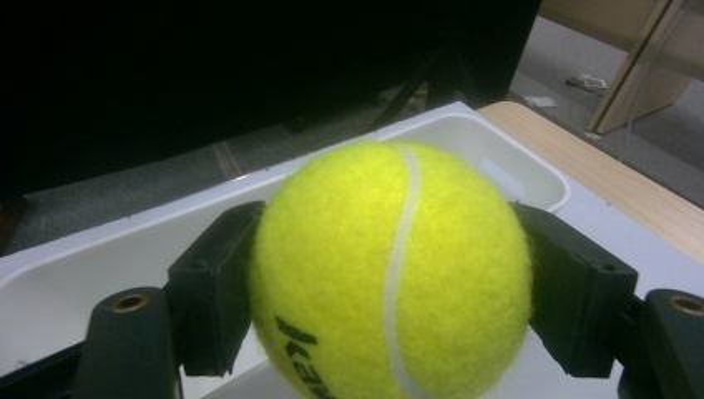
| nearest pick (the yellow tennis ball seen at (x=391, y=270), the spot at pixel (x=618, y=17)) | the yellow tennis ball seen at (x=391, y=270) |
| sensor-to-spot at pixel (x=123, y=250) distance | 17.6 cm |
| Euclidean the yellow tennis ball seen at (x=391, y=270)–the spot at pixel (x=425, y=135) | 19.3 cm |
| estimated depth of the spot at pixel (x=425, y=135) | 24.3 cm |
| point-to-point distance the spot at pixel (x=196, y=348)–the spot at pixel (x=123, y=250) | 13.6 cm |
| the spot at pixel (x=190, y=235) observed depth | 19.1 cm |
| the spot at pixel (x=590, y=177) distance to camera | 38.1 cm |
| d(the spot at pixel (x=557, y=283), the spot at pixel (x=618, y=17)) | 168.9 cm |
